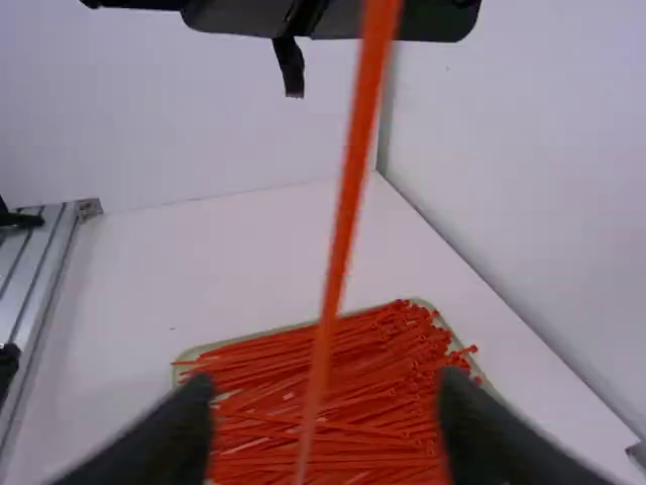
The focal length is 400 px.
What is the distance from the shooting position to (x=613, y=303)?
467 millimetres

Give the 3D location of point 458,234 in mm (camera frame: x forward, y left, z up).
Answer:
(734, -250, 23)

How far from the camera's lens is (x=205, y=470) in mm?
84

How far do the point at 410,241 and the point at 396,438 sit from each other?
39.2 centimetres

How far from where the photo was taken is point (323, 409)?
0.452 metres

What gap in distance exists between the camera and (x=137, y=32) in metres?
0.659

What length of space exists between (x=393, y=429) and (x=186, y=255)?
462 millimetres

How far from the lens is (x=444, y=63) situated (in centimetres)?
69.1

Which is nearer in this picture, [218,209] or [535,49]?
[535,49]

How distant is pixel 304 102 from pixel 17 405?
0.682 metres

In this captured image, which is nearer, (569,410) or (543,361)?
(569,410)

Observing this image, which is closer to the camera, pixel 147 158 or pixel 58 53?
pixel 58 53

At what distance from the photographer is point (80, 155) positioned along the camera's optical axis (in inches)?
29.02

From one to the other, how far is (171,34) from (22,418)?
613 mm

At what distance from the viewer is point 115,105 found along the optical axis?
0.709m

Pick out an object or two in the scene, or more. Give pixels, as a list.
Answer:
- cable tie [348,201]

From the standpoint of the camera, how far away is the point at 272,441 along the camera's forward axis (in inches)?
16.79

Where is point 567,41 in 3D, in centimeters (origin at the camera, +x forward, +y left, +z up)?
(46.7, -29.0, 24.5)
